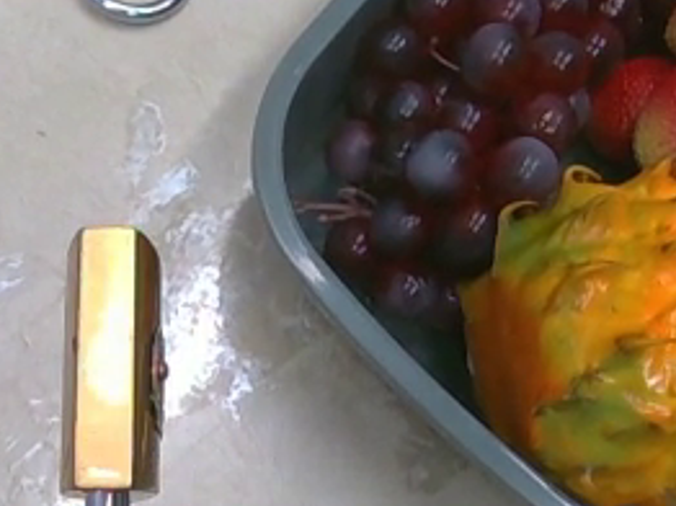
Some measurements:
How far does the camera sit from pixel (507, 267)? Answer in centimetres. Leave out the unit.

29.3

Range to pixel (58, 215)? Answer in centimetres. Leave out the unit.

34.7

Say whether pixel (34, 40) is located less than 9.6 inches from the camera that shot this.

no

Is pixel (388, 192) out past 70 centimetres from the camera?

no

